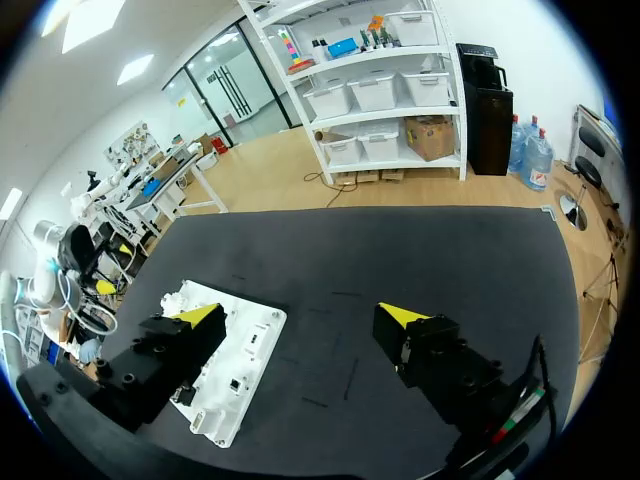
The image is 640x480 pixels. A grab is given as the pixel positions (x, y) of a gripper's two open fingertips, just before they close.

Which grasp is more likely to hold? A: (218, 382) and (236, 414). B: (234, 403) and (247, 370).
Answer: B

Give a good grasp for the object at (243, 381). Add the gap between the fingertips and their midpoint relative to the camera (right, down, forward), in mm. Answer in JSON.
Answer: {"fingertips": [[232, 392], [251, 381]], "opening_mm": 39, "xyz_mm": [-94, 215, 229]}

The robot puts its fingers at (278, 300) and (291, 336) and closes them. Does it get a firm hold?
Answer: No

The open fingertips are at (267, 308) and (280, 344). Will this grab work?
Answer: No

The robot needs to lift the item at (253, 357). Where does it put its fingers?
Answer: [[240, 360], [277, 321]]

